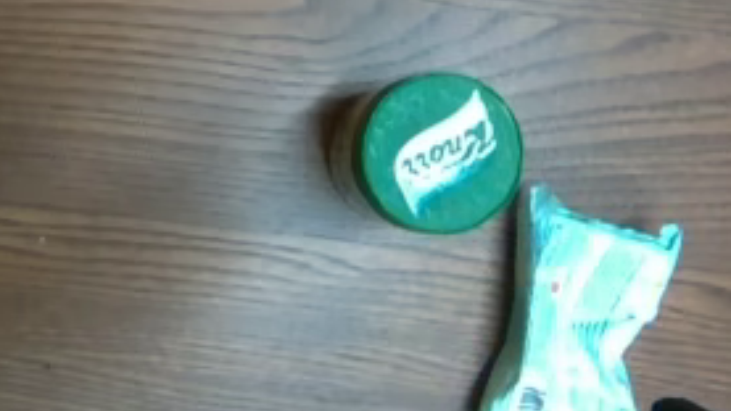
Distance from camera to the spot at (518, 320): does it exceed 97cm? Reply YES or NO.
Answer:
NO
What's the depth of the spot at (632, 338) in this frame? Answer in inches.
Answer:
17.1in
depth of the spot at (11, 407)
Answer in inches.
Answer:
15.8in
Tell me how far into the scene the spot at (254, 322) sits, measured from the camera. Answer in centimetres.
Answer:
42.3cm
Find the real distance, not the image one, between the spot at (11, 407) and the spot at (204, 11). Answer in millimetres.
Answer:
215mm
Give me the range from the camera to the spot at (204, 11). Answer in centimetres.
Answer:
41.1cm
